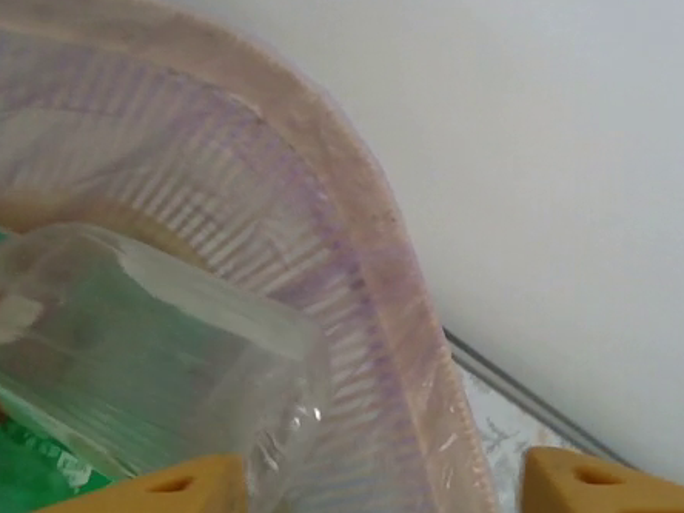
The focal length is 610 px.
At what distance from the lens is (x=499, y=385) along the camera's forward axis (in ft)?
2.165

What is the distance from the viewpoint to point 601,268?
54.1 centimetres

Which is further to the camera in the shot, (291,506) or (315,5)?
(315,5)

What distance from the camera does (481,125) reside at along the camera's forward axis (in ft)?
1.523

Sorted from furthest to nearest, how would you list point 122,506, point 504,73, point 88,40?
point 504,73
point 88,40
point 122,506

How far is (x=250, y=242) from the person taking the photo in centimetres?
24.2

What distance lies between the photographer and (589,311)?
590 mm

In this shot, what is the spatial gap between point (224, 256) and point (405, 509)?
12.4 centimetres

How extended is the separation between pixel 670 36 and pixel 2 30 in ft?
1.221

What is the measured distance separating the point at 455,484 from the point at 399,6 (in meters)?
0.330

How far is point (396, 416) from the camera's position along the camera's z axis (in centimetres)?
20.2

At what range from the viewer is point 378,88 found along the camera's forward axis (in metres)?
0.466

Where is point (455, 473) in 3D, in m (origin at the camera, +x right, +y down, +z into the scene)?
(0.036, 0.068, 0.188)

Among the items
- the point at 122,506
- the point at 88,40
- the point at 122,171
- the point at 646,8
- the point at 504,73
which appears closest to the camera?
the point at 122,506

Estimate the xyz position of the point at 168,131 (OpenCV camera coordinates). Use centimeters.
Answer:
(-6.0, -4.4, 21.5)

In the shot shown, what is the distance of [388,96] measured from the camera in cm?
46.9

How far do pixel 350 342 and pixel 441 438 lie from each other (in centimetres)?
4.7

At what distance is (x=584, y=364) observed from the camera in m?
0.659

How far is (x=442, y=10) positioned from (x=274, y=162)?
0.814 feet

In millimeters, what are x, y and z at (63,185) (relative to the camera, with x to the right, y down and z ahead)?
(-106, -27, 235)

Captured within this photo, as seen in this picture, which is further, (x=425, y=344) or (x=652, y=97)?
(x=652, y=97)

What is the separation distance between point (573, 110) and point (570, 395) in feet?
1.330

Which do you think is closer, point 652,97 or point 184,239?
point 184,239
